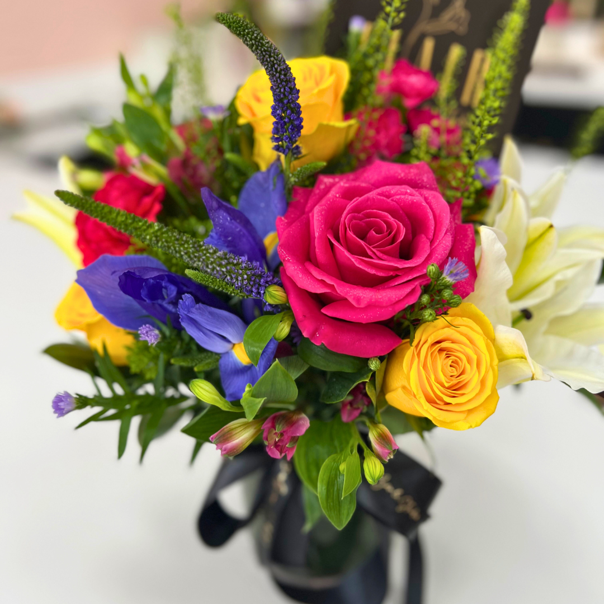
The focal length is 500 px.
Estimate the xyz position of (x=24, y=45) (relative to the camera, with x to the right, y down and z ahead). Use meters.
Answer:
(-1.20, -1.11, 2.15)

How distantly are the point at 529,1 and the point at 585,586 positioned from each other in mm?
561

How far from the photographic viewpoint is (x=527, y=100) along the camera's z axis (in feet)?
5.42

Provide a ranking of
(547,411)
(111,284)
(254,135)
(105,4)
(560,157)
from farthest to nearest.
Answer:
1. (105,4)
2. (560,157)
3. (547,411)
4. (254,135)
5. (111,284)

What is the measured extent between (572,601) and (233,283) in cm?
51

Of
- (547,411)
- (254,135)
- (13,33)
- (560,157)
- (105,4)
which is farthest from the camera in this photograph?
(105,4)

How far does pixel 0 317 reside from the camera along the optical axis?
2.59 feet

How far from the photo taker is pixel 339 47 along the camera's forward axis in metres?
0.48

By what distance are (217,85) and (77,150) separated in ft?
2.55

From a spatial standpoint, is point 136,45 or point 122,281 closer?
point 122,281

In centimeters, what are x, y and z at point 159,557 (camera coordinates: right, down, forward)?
(-16, 28, 55)

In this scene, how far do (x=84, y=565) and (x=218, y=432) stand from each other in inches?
14.5

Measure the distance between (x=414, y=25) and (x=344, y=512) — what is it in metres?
0.42

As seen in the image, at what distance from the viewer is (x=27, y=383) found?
0.69 metres

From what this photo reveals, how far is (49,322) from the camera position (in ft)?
2.59

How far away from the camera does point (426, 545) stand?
566 mm

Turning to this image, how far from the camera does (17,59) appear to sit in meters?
2.14

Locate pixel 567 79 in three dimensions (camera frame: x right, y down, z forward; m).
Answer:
(0.89, -0.75, 1.68)

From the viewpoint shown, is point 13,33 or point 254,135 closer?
point 254,135

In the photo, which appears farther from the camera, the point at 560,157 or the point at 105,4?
the point at 105,4

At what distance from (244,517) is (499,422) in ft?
1.19

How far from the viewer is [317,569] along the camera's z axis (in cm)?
50

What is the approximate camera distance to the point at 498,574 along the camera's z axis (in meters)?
0.54
